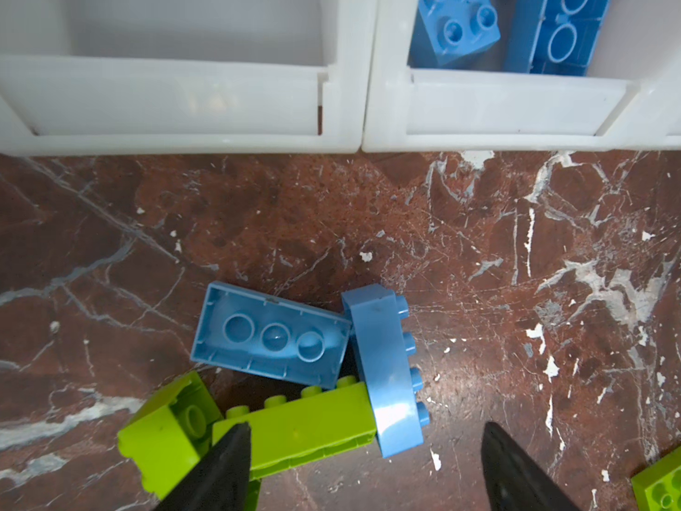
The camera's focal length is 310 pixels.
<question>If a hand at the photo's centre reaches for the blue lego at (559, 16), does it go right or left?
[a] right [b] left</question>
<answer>a</answer>
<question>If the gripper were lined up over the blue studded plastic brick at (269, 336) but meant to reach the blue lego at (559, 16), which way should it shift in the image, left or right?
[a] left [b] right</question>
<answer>b</answer>
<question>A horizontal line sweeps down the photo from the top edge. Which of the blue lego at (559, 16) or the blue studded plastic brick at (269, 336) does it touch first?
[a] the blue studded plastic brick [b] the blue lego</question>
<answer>b</answer>
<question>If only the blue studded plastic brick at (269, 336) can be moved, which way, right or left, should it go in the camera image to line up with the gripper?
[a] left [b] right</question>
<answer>b</answer>
